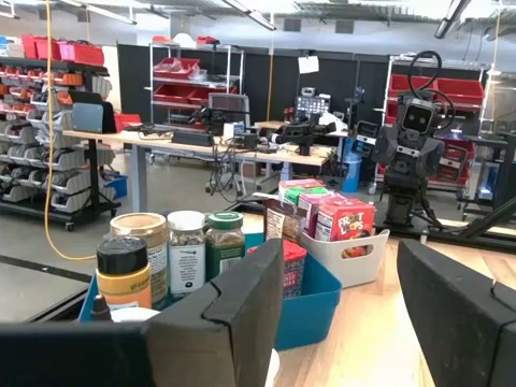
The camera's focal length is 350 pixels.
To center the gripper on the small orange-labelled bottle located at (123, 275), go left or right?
left

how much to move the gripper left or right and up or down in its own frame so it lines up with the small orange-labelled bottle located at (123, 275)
18.7 cm left, 12.4 cm down

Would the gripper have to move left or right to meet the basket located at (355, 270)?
right

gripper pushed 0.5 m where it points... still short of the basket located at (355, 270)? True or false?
false

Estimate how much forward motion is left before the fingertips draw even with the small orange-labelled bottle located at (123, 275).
18.2 cm

